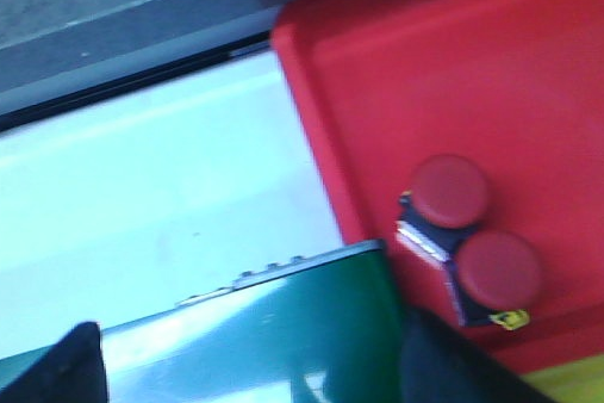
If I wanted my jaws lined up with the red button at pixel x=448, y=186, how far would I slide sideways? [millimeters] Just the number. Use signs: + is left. -96
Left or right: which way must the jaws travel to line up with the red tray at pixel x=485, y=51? right
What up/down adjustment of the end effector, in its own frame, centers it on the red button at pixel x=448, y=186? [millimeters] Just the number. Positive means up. -25
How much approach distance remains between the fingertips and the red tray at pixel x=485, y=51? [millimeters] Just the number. 300
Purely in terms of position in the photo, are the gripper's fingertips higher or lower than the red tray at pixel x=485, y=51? Lower
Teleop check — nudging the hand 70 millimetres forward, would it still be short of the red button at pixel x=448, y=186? Yep
